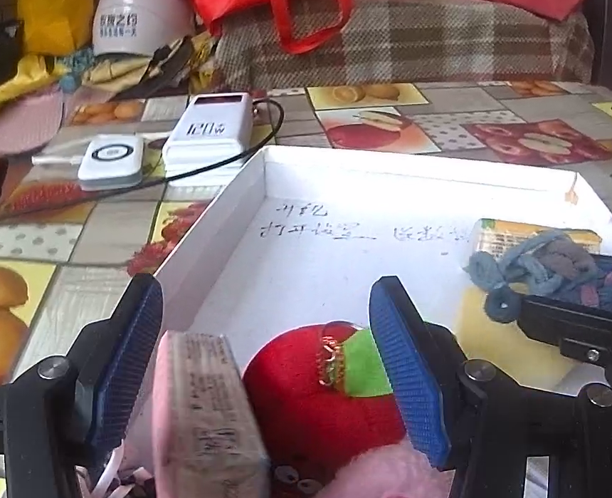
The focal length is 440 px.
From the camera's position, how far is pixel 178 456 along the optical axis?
0.293 feet

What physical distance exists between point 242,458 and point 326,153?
0.826 ft

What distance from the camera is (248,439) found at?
0.099 metres

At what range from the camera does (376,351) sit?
14.1cm

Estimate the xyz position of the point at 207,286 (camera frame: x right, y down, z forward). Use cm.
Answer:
(-5.5, 2.2, 24.3)

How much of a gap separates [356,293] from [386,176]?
0.336 feet

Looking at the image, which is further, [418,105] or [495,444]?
[418,105]

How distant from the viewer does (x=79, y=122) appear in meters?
0.491

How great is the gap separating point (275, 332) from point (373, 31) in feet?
2.000

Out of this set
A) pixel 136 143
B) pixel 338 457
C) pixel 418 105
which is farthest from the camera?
pixel 418 105

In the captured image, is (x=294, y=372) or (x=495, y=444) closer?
(x=495, y=444)

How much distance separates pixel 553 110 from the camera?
1.703 feet

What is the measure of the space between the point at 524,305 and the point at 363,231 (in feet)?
0.514

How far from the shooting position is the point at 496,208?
29.7 centimetres

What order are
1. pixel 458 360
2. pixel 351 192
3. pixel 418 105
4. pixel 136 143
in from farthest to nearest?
pixel 418 105 > pixel 136 143 > pixel 351 192 > pixel 458 360

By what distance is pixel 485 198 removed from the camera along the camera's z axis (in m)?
0.296

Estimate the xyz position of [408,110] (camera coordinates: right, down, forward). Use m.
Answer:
(0.129, -0.168, 0.513)

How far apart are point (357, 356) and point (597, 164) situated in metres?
0.398

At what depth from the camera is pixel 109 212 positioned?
1.038ft

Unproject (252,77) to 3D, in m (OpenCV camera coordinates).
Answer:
(-0.087, -0.287, 0.692)

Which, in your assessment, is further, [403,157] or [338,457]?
[403,157]

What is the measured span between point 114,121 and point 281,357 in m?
0.449

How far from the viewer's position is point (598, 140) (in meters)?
0.433
